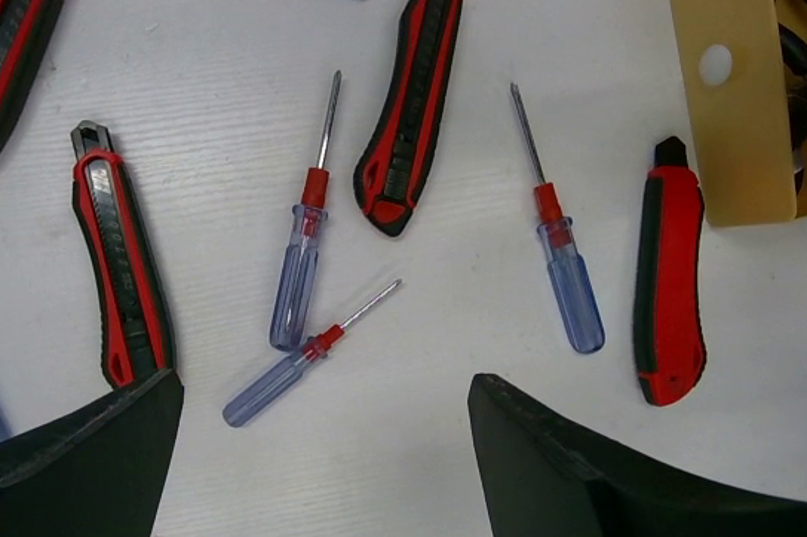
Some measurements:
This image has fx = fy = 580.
For the utility knife near (666, 287), the width is 3.4 cm.
The estimate for the length of the utility knife near (666, 287) is 15.9 cm.
The distance separating the utility knife near (666, 287) and the screwdriver near (560, 242) is roughly 6.9 cm.
The distance from the camera to the utility knife near (666, 287) is 33.7 cm.
